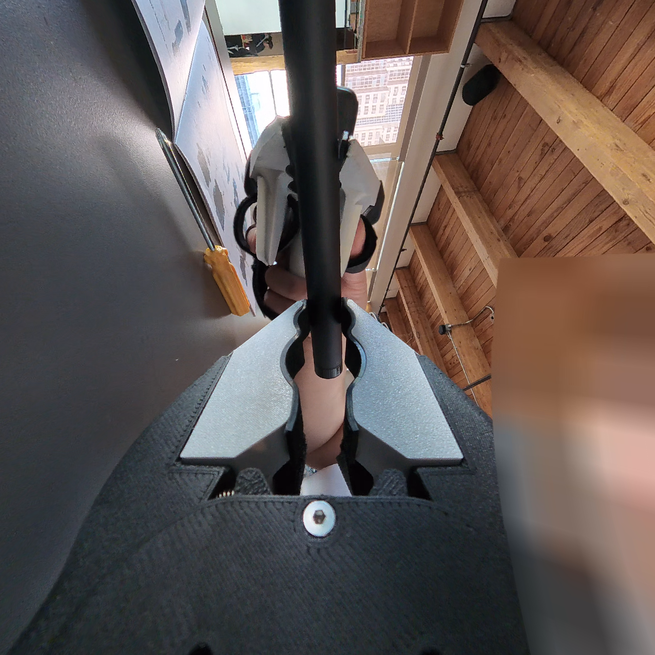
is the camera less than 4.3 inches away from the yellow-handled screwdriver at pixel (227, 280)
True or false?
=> False
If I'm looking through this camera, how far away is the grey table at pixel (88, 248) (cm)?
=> 9.1 centimeters
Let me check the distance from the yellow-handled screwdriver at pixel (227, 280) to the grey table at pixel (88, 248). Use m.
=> 0.127 meters
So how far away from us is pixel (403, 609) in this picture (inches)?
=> 1.6 inches
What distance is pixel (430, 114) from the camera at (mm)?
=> 3190 millimeters
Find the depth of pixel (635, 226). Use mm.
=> 1862 millimeters
